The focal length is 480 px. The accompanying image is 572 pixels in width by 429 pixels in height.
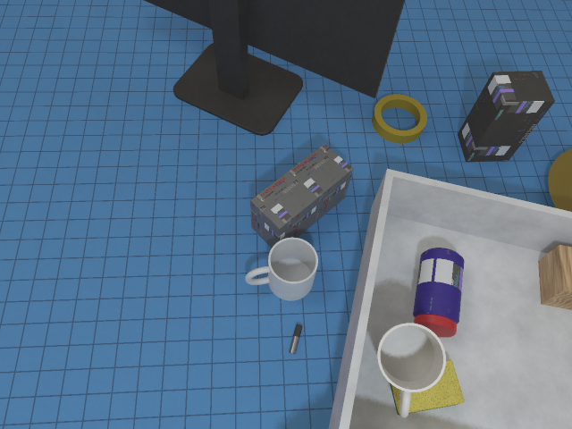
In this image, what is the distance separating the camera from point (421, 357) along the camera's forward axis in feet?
2.240

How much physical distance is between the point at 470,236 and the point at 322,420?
0.396 meters

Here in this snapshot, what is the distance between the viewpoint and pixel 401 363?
68.6 centimetres

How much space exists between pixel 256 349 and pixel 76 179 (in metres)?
0.438

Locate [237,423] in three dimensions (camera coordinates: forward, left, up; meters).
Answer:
(0.681, 0.068, -0.293)

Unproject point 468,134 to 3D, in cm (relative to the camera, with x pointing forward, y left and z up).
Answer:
(88.9, -33.7, 14.7)

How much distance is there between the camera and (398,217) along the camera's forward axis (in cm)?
84.3

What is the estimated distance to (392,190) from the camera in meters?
0.776

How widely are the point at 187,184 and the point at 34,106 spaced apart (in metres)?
0.345

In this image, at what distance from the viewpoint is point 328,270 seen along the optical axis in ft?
2.606

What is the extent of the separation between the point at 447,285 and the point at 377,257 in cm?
12.5

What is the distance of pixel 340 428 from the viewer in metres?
0.572

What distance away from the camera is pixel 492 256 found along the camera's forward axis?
815 millimetres

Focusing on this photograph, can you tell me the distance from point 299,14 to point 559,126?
22.95 inches

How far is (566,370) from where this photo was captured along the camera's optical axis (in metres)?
0.730

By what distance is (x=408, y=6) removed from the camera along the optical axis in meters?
1.106

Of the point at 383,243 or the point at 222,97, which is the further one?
the point at 222,97

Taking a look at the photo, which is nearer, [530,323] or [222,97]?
[530,323]

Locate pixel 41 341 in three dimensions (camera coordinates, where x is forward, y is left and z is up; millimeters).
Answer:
(723, 362, -189)

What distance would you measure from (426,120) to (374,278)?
0.400 m
